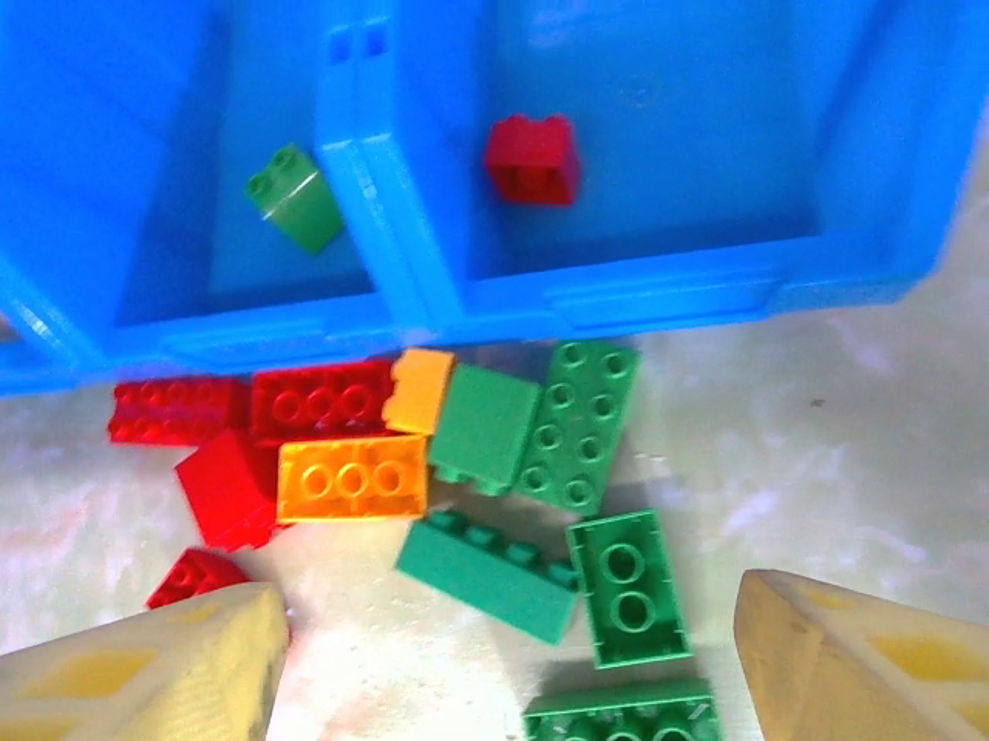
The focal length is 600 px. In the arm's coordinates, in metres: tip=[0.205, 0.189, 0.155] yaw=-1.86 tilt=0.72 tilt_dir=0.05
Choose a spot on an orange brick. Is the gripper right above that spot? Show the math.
Orange brick: at (362, 477)
Going straight down, the gripper lands at: (612, 555)
Error right in the picture ≈ -0.097 m
Error up in the picture ≈ 0.031 m
Picture right, in the arm's axes = (cos(yaw), sin(yaw)) = (cos(-1.86), sin(-1.86)) = (-0.285, -0.958)
Picture up, in the arm's axes = (-sin(yaw), cos(yaw)) = (0.958, -0.285)
Move = error right × picture right + error up × picture up = -0.097 × (-0.285, -0.958) + 0.031 × (0.958, -0.285) = (0.057, 0.084) m
Goal = tip + move = (0.205, 0.189) + (0.057, 0.084) = (0.262, 0.273) m
Distance to move = √(0.057² + 0.084²) = 0.102 m
Lined up (within 0.02 m)? 0.102 ≥ 0.02, so no
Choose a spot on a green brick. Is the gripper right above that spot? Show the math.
Green brick: at (469, 562)
Going straight down, the gripper lands at: (612, 555)
Error right in the picture ≈ -0.048 m
Error up in the picture ≈ -0.002 m
Picture right, in the arm's axes = (cos(yaw), sin(yaw)) = (cos(-1.86), sin(-1.86)) = (-0.285, -0.958)
Picture up, in the arm's axes = (-sin(yaw), cos(yaw)) = (0.958, -0.285)
Move = error right × picture right + error up × picture up = -0.048 × (-0.285, -0.958) + (-0.002) × (0.958, -0.285) = (0.012, 0.047) m
Goal = tip + move = (0.205, 0.189) + (0.012, 0.047) = (0.217, 0.236) m
Distance to move = √(0.012² + 0.047²) = 0.049 m
Lined up (within 0.02 m)? 0.049 ≥ 0.02, so no
